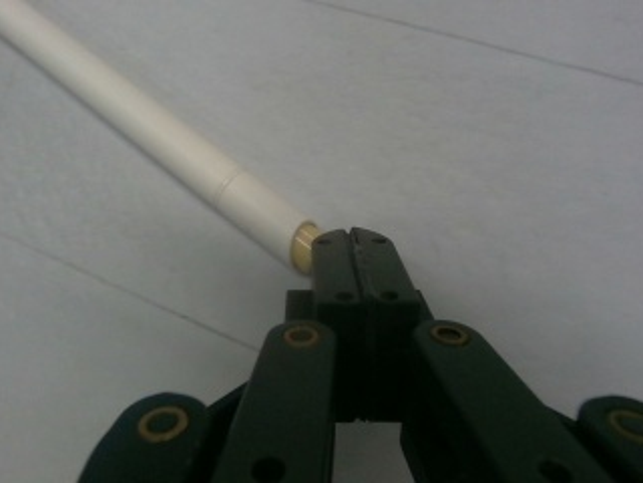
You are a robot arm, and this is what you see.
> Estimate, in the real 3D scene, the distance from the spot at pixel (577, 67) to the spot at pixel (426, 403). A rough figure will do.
9 centimetres.
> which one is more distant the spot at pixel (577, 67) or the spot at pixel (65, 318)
The spot at pixel (65, 318).
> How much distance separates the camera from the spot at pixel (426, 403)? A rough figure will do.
7 centimetres.
